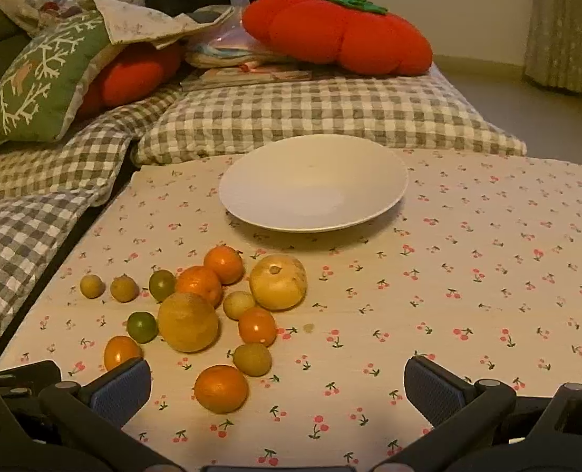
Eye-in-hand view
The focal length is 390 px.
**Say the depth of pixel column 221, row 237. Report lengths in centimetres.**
43.0 centimetres

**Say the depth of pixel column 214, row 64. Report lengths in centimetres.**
73.9 centimetres

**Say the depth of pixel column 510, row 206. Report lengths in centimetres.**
43.2 centimetres

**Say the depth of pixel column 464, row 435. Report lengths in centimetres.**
6.3 centimetres

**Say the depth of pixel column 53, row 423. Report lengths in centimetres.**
6.7 centimetres

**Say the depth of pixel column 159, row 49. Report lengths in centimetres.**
65.7 centimetres

